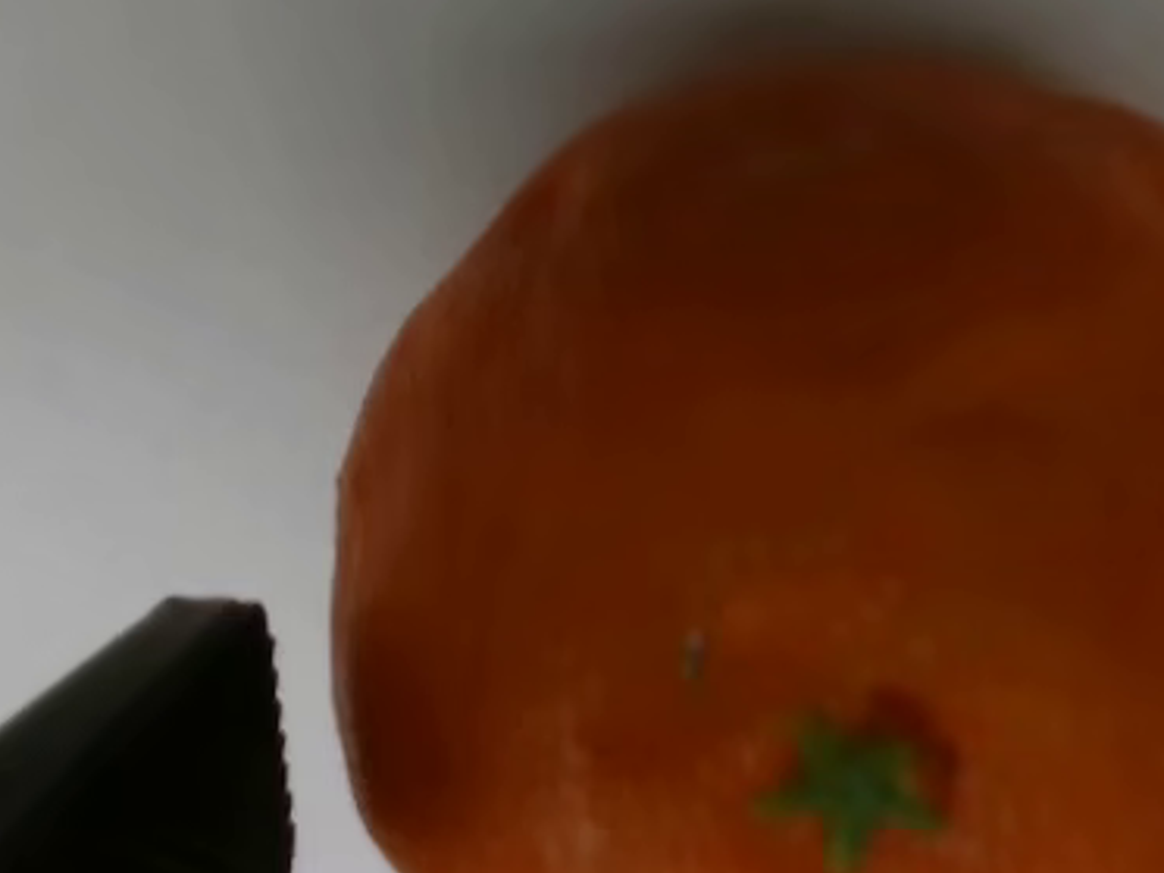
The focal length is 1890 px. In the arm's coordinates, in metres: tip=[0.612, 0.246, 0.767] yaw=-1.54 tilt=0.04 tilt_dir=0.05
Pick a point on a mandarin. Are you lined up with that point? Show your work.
Mandarin: pixel (887, 505)
Where the gripper would land: (887, 655)
Offset right in the picture: about 0.000 m
Offset up in the picture: about 0.018 m
Picture right, in the arm's axes = (cos(yaw), sin(yaw)) = (cos(-1.54), sin(-1.54)) = (0.031, -1.000)
Picture up, in the arm's axes = (-sin(yaw), cos(yaw)) = (1.000, 0.031)
Move = offset right * picture right + offset up * picture up = 0.000 * (0.031, -1.000) + 0.018 * (1.000, 0.031) = (0.018, 0.001) m
Goal = tip + move = (0.612, 0.246) + (0.018, 0.001) = (0.630, 0.247) m
Distance to move = sqrt(0.018^2 + 0.001^2) = 0.018 m
Lined up (within 0.02 m)? 0.018 < 0.02, so yes
